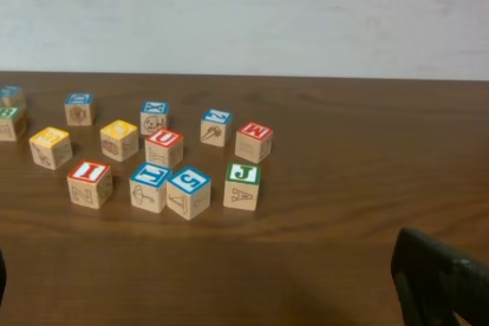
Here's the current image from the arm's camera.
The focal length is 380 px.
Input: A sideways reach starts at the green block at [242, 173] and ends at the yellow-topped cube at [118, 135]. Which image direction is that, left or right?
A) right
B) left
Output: B
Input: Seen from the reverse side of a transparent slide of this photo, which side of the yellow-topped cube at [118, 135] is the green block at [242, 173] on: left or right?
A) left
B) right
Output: A
